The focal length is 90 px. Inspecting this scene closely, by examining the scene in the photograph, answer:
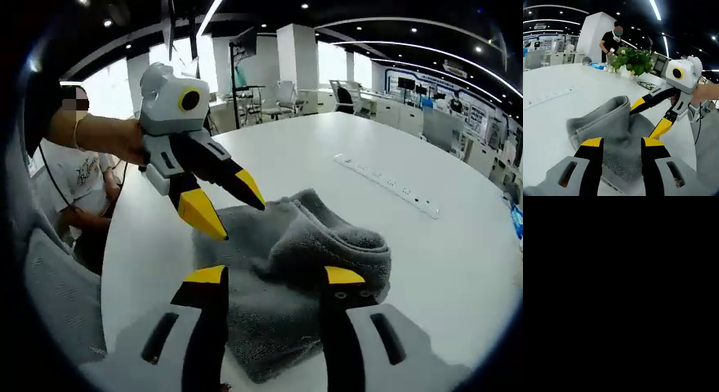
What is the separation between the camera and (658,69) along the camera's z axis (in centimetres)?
511.1

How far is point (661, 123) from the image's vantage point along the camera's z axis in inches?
5.66

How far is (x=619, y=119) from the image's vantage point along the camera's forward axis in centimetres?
17.8

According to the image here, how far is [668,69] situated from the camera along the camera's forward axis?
166 millimetres

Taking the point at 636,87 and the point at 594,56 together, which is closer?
the point at 636,87

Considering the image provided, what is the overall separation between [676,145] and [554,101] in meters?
0.473

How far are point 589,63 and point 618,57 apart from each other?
38.8 cm

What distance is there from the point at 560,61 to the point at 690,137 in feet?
9.424

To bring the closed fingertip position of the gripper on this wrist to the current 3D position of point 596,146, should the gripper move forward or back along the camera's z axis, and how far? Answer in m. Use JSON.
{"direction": "back", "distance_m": 0.040}

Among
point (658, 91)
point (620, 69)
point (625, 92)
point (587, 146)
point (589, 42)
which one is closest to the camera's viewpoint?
point (587, 146)

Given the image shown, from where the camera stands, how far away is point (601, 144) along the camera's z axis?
0.094 meters

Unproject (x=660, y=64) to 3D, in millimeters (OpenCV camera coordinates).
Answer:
(2561, -2232, 5017)

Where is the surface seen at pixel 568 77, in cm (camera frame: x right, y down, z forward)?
(-33.7, -13.3, 47.3)

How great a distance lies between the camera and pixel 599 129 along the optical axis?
0.535 ft

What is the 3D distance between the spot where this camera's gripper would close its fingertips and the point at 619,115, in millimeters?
58

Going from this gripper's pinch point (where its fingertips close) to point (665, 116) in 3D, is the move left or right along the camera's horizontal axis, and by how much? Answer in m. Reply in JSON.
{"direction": "right", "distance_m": 0.081}

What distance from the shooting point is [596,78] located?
1.864 feet

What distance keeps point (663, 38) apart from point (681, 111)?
16.597ft

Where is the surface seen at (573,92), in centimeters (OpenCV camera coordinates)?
(-21.5, -2.7, 35.1)

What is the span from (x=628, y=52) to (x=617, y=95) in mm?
420

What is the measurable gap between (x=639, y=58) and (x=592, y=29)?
2.979 meters

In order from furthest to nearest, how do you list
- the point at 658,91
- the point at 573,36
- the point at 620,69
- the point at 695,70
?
1. the point at 573,36
2. the point at 620,69
3. the point at 658,91
4. the point at 695,70

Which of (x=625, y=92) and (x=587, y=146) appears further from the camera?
(x=625, y=92)

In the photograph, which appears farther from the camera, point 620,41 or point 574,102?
point 620,41

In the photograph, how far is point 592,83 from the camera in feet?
1.564

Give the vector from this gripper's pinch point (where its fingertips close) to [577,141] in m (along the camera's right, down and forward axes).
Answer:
(-0.090, 0.030, 0.012)

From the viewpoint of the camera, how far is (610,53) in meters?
1.237
